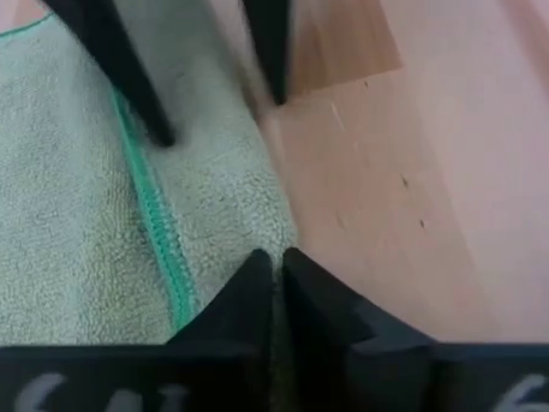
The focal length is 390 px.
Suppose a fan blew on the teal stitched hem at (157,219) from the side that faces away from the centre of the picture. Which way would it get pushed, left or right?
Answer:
Right.
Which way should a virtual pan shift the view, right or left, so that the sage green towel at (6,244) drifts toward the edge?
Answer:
Right.
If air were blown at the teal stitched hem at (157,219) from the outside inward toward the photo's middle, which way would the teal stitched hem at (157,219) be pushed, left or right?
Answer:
Right.
